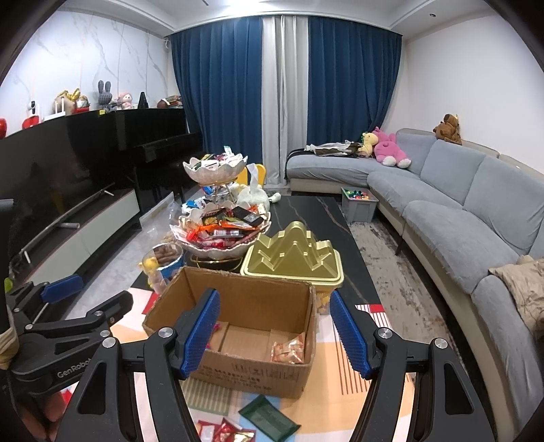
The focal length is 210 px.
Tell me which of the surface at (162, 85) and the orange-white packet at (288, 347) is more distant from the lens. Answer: the surface at (162, 85)
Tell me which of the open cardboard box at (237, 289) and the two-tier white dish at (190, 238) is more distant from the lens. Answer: the two-tier white dish
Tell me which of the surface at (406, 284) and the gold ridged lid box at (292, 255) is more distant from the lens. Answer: the surface at (406, 284)
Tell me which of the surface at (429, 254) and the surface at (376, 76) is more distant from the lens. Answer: the surface at (376, 76)
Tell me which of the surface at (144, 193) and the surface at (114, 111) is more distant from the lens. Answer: the surface at (144, 193)
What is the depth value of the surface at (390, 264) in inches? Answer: 46.4 inches
